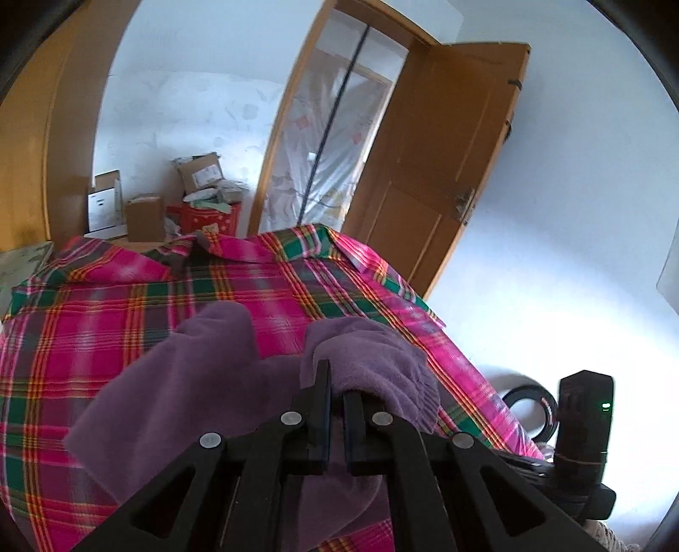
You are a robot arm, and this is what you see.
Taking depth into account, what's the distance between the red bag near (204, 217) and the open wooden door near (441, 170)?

1.27m.

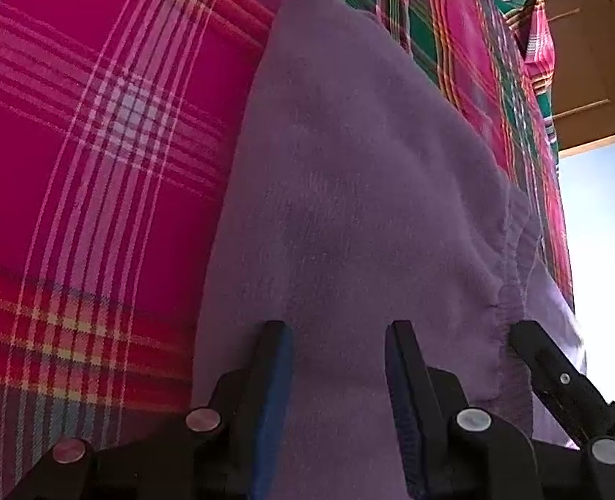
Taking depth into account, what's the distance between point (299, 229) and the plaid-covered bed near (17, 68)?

0.11m.

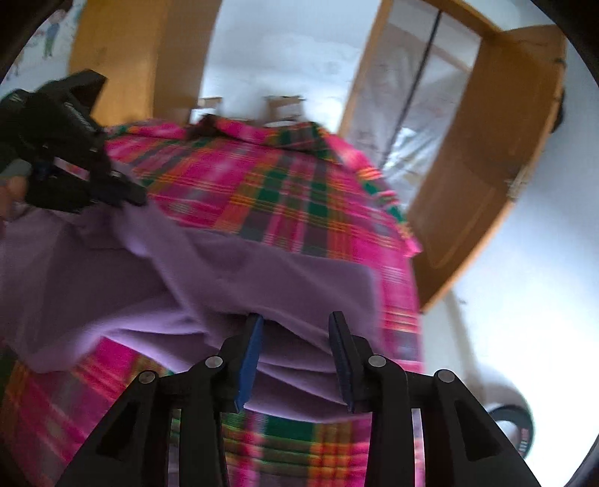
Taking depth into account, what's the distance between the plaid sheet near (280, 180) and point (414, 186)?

1.96m.

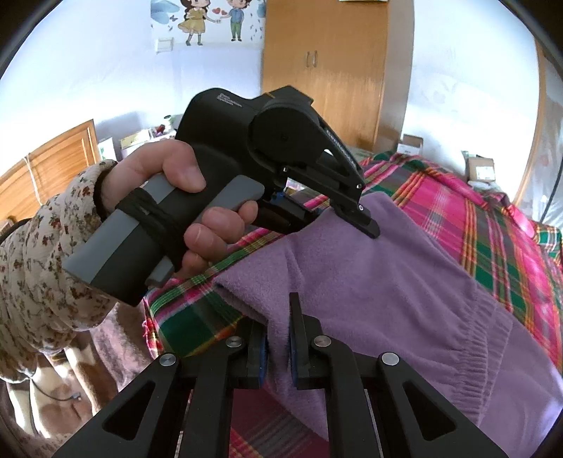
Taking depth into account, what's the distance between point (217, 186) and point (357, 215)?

0.13m.

